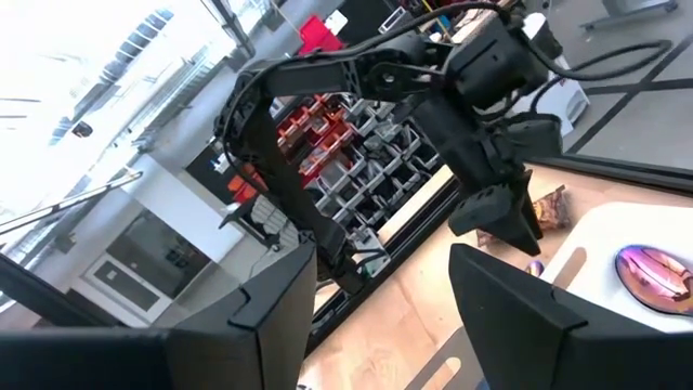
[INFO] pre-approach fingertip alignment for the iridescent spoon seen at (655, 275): 25 centimeters to the right / 11 centimeters down
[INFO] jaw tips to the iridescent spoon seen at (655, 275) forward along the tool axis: 16 centimeters
